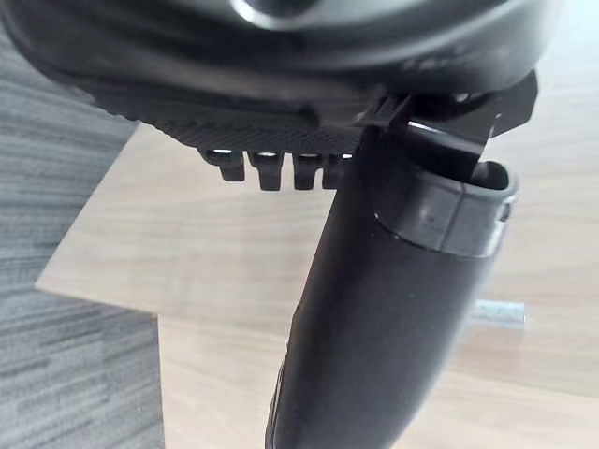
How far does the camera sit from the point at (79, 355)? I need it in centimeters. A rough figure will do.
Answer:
roughly 58 centimeters
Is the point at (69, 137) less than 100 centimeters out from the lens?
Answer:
yes
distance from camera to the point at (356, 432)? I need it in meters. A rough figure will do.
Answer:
roughly 0.06 meters
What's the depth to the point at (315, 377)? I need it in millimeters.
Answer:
roughly 64 millimeters
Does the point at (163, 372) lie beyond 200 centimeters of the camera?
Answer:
no
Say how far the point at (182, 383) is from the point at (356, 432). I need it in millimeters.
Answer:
roughly 705 millimeters
